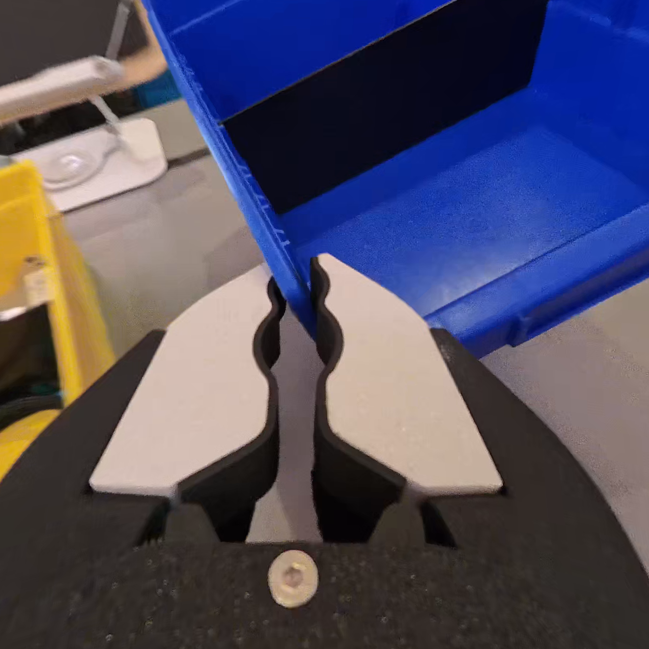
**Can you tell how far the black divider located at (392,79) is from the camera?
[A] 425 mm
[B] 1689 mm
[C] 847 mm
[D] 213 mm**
[D]

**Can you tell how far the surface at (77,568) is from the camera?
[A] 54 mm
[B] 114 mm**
[A]

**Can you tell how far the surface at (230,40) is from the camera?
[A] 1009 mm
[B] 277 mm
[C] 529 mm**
[B]

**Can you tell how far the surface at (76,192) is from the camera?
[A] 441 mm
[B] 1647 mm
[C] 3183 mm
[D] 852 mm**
[A]

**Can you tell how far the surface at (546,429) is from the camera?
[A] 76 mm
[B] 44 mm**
[A]

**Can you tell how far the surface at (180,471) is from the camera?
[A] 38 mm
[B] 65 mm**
[B]

